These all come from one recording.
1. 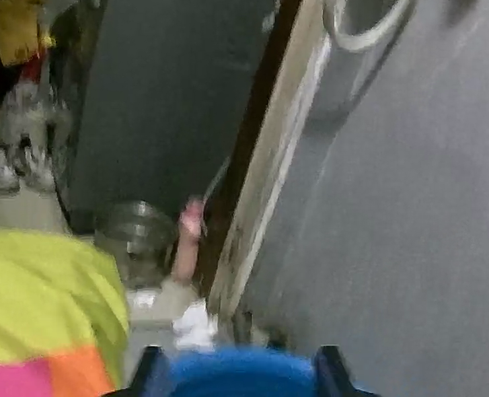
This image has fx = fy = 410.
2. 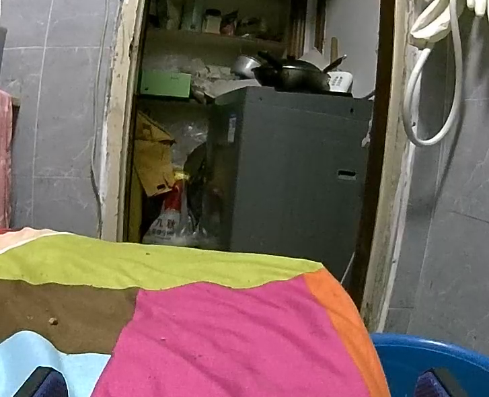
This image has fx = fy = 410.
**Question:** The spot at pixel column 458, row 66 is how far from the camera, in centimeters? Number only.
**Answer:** 88.9

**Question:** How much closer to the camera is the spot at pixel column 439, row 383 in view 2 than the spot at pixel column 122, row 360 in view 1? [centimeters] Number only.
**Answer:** 12.6

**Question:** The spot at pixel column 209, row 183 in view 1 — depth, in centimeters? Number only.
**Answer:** 126.0

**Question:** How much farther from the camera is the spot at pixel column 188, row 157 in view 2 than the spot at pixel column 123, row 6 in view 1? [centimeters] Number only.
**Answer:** 102.2

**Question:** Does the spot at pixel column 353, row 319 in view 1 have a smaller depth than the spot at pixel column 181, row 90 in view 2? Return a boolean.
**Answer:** true

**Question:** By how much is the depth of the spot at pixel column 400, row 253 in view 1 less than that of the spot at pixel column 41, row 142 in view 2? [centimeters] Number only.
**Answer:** 14.4

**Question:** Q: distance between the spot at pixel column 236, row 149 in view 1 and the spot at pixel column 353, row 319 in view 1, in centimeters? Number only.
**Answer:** 46.6

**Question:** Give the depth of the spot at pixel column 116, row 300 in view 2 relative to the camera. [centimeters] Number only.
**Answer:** 35.8

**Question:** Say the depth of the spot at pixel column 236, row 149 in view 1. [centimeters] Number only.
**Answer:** 97.0

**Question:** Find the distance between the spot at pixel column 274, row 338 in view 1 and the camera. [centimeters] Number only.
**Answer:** 95.6

